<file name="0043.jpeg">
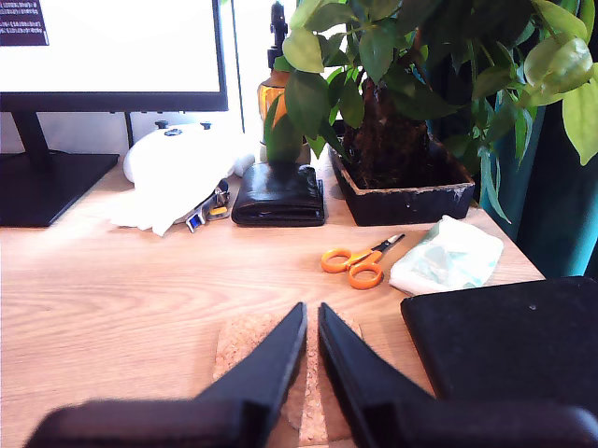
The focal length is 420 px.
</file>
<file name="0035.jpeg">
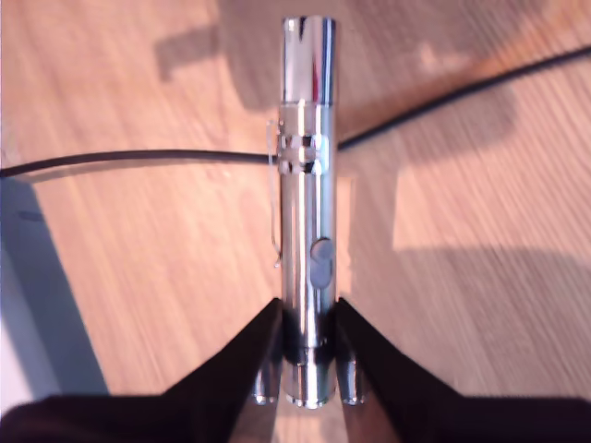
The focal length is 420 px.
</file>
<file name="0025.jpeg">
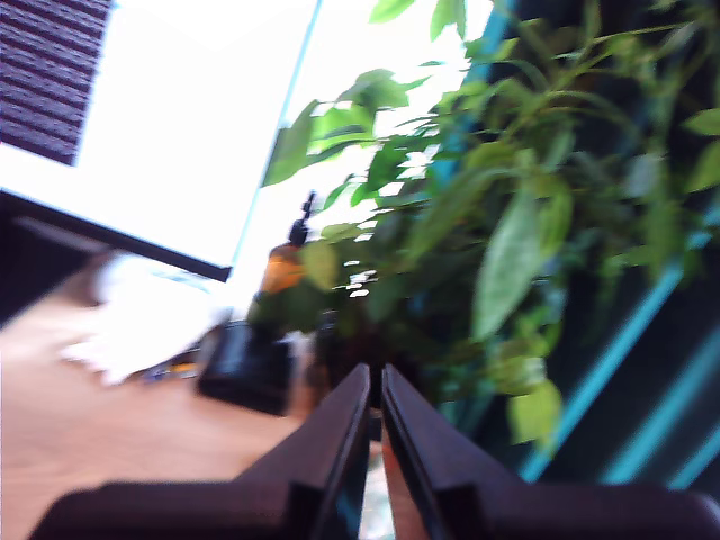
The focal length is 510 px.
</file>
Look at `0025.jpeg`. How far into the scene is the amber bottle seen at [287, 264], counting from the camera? 22.4 inches
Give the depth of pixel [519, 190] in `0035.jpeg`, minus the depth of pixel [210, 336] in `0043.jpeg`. -4.3 inches
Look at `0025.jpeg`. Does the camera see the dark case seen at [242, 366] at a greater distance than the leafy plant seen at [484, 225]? Yes
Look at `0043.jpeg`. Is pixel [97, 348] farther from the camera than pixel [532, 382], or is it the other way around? Pixel [97, 348]
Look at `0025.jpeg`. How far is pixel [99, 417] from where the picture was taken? 17.3 inches
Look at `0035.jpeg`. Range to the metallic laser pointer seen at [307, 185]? 4.4 inches
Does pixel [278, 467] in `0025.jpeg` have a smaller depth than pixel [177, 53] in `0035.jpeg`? Yes
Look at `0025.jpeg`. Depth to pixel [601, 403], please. 27.8 inches
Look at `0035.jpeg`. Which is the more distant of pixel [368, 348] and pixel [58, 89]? Pixel [58, 89]
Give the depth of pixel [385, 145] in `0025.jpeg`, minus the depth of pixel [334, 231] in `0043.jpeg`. 4.5 inches
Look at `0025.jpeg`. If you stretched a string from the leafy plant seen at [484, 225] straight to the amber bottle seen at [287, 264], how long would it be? 9.1 inches
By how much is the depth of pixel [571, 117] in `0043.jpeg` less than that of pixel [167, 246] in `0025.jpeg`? 5.1 inches
